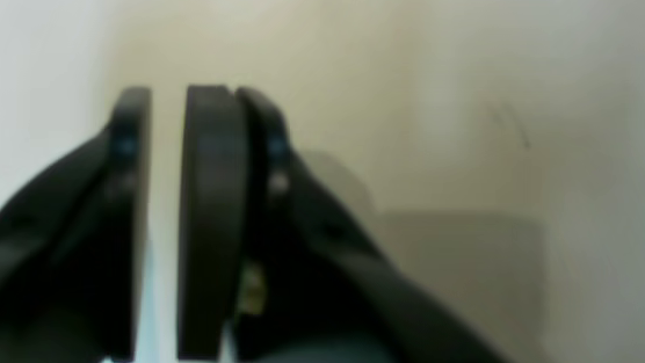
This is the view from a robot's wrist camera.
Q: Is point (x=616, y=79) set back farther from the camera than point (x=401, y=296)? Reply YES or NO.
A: YES
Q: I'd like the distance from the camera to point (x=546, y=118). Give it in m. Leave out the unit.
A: 0.209
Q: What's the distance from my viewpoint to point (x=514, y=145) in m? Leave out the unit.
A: 0.207
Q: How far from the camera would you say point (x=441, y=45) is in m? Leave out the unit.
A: 0.201
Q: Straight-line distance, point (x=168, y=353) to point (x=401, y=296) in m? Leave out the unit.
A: 0.122
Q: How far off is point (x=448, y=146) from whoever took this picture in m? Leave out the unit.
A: 0.202
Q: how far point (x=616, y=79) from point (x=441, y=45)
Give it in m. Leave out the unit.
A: 0.055
